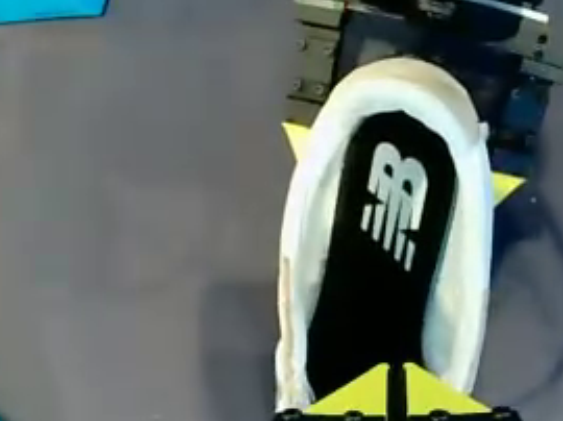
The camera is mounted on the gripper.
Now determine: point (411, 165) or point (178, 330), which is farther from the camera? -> Point (178, 330).
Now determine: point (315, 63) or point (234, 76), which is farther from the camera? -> Point (234, 76).
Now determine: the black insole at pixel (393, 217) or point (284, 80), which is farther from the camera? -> Point (284, 80).
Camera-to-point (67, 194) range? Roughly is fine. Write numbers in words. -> Thirty-two centimetres.
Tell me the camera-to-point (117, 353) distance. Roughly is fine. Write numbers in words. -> Thirty-two centimetres.
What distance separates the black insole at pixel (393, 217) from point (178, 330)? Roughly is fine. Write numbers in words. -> Seventeen centimetres.
